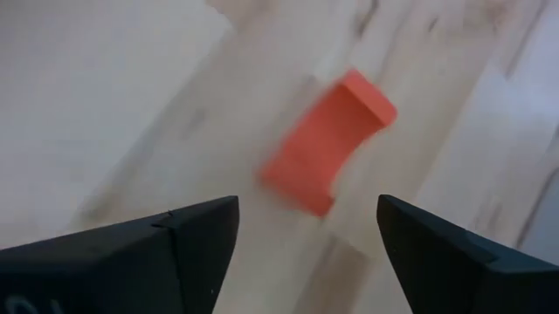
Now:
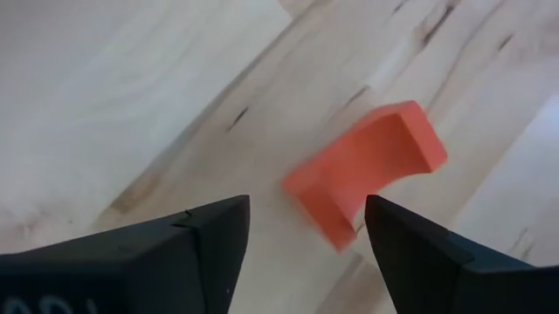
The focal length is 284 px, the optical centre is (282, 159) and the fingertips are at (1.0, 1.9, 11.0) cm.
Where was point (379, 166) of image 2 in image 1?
[342, 135]
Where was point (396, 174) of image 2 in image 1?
[357, 138]
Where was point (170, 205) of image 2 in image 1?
[143, 207]
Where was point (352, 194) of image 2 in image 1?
[324, 167]
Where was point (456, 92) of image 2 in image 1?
[398, 69]
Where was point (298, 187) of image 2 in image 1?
[273, 171]
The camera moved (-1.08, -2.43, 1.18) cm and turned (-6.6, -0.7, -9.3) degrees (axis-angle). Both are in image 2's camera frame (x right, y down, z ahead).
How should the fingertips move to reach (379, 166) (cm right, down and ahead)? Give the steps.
In image 1: (342, 135)
Lens distortion: small
With the camera's turn undone = (342, 135) rotated by (6.6, 0.7, 9.3) degrees = (352, 112)
Parallax in y = 112 − 166 = -54 px
Pixels from centre = 112 − 159 = -47 px
Depth = (focal length × move down − pixels from centre × move ahead) / parallax = (284 × (-2.43) − (-47) × 1.18) / (-54) = (-690.12 − (-55.46)) / (-54) = -634.66 / (-54) = 11.8 cm
Right of the camera = (x − centre x) × depth / focal length = (379 − 282) × 11.8 / 284 = 4.0 cm
Down from the camera = (y − centre y) × depth / focal length = (166 − 159) × 11.8 / 284 = 0.3 cm
Offset = (right, down, depth) − fingertips = (4.0, 0.3, 11.8) − (1.0, 1.9, 11.0) = (3.0, -1.6, 0.8) cm
Between the fingers? maybe
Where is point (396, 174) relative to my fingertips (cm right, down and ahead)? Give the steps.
In image 1: (357, 138)
Lens distortion: small
With the camera's turn undone = (357, 138) rotated by (6.6, 0.7, 9.3) degrees = (367, 118)
Parallax in y = 118 − 174 = -56 px
Pixels from centre = 118 − 159 = -41 px
Depth = (focal length × move down − pixels from centre × move ahead) / parallax = (284 × (-2.43) − (-41) × 1.18) / (-56) = (-690.12 − (-48.38)) / (-56) = -641.74 / (-56) = 11.5 cm
Right of the camera = (x − centre x) × depth / focal length = (396 − 282) × 11.5 / 284 = 4.6 cm
Down from the camera = (y − centre y) × depth / focal length = (174 − 159) × 11.5 / 284 = 0.6 cm
Offset = (right, down, depth) − fingertips = (4.6, 0.6, 11.5) − (1.0, 1.9, 11.0) = (3.6, -1.3, 0.5) cm
Between the fingers? maybe
